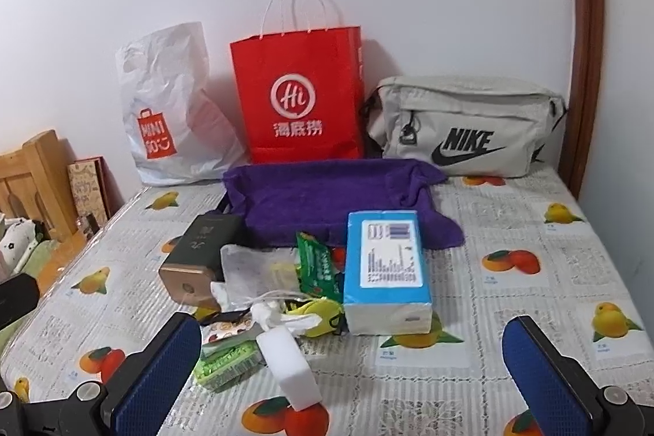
teleop here, will the blue tissue box at pixel (388, 294) fit between the pads at 6 inches open? Return JSON.
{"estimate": true}
What's the depth of the purple towel in this frame, in inches? Return JSON.
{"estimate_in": 24.1}
Estimate depth: the red paper bag at pixel (301, 86). (in inches) Return JSON.
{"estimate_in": 24.2}
What depth does the camera see the blue tissue box at pixel (388, 294) at, in inches? Return JSON.
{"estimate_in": 13.7}
